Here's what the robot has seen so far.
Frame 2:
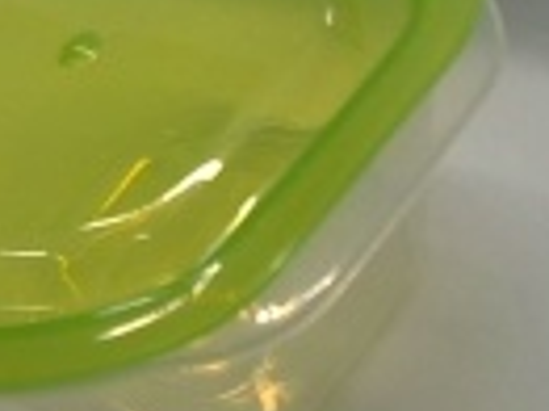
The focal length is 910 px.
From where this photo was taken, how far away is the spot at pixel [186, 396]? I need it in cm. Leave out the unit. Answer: 16.0
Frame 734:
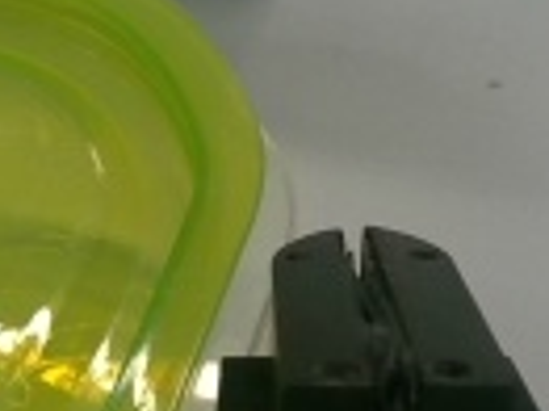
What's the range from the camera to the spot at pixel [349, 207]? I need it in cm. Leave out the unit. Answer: 17.4
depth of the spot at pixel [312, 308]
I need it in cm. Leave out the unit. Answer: 9.0
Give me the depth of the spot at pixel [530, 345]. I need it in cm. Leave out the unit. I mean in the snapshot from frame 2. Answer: 14.9
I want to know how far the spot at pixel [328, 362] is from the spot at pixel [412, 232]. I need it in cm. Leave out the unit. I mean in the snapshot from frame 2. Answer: 3.0
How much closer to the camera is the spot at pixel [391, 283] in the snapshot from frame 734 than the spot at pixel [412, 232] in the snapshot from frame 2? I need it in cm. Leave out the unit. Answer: 7.4
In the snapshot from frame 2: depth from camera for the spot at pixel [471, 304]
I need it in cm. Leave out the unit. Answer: 15.7
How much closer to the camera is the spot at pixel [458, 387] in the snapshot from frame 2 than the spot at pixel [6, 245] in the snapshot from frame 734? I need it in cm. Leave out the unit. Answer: 2.5
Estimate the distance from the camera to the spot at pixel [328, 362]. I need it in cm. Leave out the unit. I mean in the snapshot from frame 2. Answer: 15.7
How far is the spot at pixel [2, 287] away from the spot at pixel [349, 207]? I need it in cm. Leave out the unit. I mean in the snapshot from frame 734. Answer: 6.7
